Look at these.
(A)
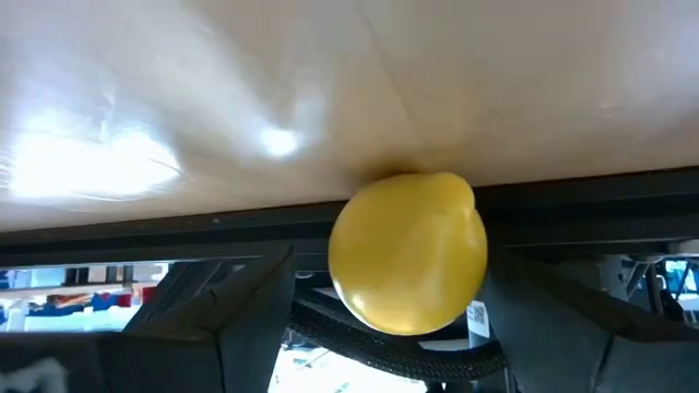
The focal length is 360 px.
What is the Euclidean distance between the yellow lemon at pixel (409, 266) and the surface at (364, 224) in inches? About 0.7 inches
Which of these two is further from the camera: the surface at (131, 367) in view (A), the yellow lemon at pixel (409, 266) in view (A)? The yellow lemon at pixel (409, 266) in view (A)
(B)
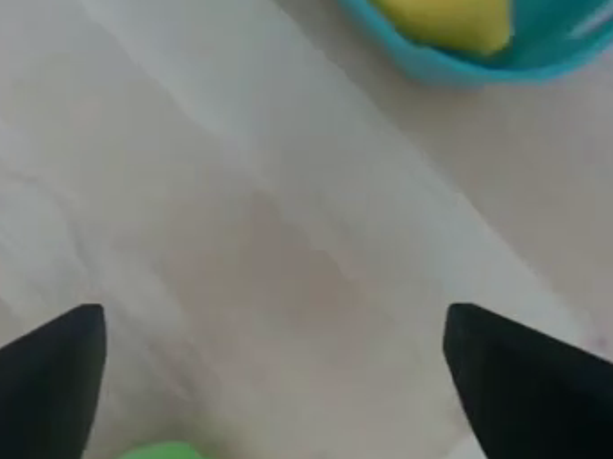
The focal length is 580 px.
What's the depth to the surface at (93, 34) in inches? About 7.4 inches
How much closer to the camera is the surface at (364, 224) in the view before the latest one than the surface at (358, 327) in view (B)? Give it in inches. 3.9 inches
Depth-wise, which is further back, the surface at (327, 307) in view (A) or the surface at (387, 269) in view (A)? The surface at (327, 307) in view (A)
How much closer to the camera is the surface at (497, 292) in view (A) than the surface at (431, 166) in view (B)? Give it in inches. 4.1 inches
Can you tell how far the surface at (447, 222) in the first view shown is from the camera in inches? About 3.7 inches
